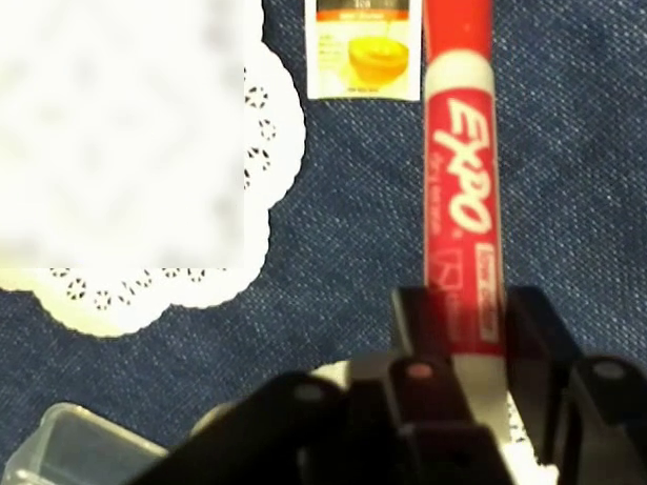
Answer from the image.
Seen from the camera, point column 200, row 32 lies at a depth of 39 centimeters.
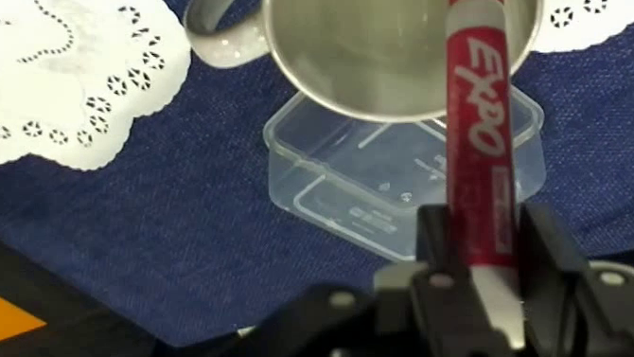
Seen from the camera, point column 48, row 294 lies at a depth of 194 centimeters.
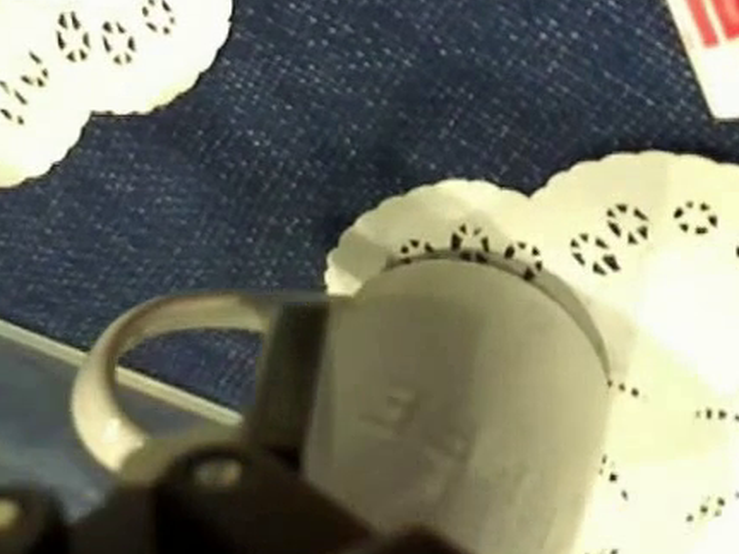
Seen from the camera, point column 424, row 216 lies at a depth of 34 centimeters.
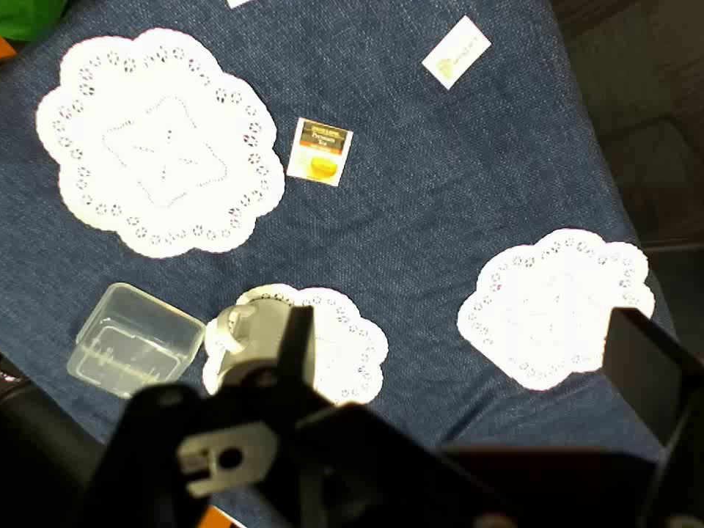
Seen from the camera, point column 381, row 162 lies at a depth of 57 centimeters.
